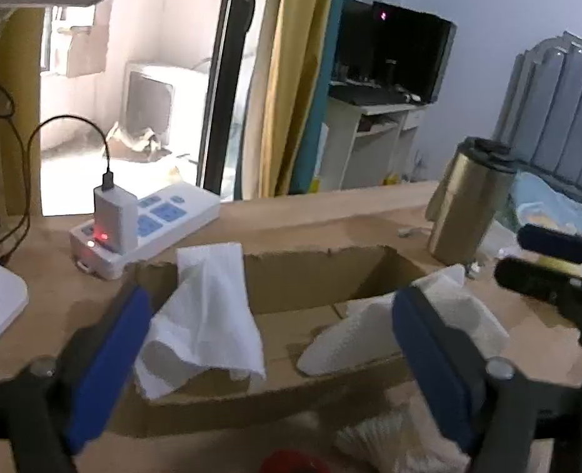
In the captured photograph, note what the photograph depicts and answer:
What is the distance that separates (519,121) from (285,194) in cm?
155.3

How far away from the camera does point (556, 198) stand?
155.7cm

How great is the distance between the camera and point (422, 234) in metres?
0.562

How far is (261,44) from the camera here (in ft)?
3.366

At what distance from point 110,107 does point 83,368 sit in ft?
8.401

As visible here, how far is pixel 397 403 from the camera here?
305 mm

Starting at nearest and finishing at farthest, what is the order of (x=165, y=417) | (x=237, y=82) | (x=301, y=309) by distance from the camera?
(x=165, y=417) < (x=301, y=309) < (x=237, y=82)

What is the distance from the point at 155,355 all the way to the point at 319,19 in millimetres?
1029

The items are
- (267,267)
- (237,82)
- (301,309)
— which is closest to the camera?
(267,267)

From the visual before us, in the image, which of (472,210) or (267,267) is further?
(472,210)

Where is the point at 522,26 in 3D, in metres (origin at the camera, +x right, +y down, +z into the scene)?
(1.341, -1.128, 1.635)

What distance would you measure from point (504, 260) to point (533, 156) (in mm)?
2205

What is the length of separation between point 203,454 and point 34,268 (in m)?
0.253

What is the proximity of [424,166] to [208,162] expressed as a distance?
143.9 cm

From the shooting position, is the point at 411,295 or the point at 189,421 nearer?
the point at 411,295

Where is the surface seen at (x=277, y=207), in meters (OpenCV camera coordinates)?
(-0.019, -0.043, 0.555)

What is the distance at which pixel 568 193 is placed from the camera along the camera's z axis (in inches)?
72.44

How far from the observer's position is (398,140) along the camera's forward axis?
1849 millimetres

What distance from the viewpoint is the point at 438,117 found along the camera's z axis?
2.073m

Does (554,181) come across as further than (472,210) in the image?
Yes

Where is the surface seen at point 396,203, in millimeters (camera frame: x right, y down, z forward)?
(180, -54, 640)

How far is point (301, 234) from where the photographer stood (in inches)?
19.92

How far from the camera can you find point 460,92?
195.9 centimetres
